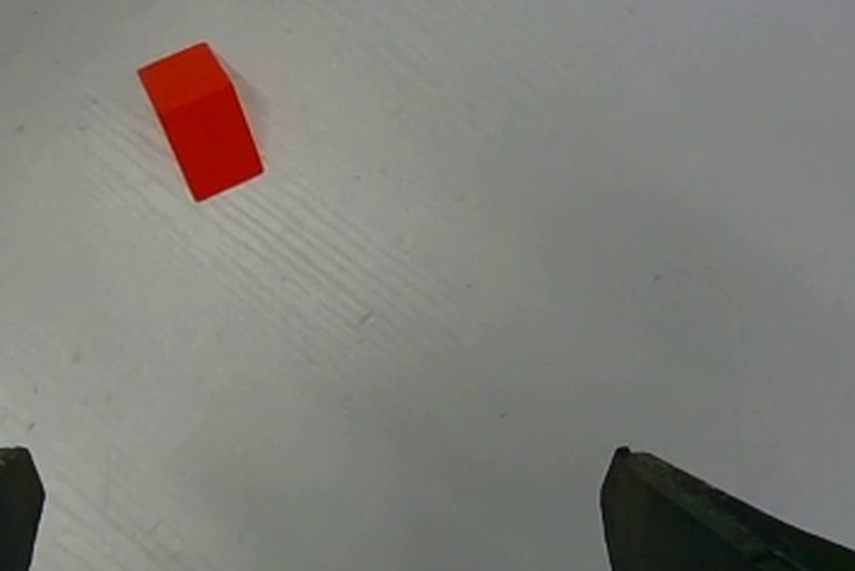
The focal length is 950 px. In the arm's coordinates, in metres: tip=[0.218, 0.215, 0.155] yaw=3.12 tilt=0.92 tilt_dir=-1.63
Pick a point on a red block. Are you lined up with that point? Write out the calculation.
Red block: at (191, 90)
Going straight down, the gripper lands at: (299, 436)
Gap right in the picture ≈ -0.032 m
Gap up in the picture ≈ 0.106 m
Picture right, in the arm's axes = (cos(yaw), sin(yaw)) = (cos(3.12), sin(3.12)) = (-1.000, 0.022)
Picture up, in the arm's axes = (-sin(yaw), cos(yaw)) = (-0.022, -1.000)
Move = gap right × picture right + gap up × picture up = -0.032 × (-1.000, 0.022) + 0.106 × (-0.022, -1.000) = (0.030, -0.107) m
Goal = tip + move = (0.218, 0.215) + (0.030, -0.107) = (0.248, 0.108) m
Length of the move = √(0.030² + (-0.107)²) = 0.111 m
Lined up (within 0.02 m)? 0.111 ≥ 0.02, so no
